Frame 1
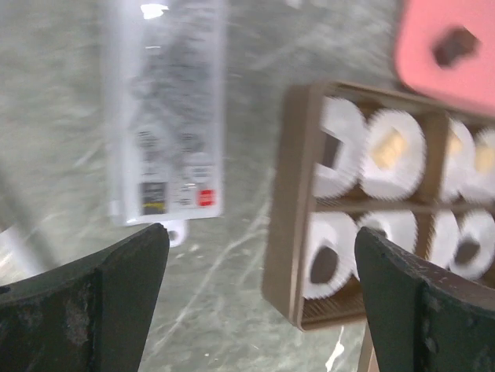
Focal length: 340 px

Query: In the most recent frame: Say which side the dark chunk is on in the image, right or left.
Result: right
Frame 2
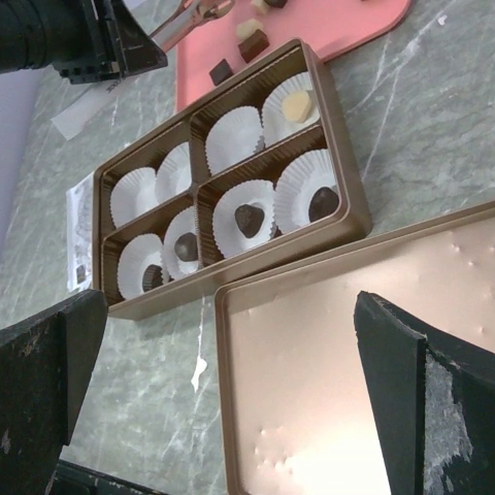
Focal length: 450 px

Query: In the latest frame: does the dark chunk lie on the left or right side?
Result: right
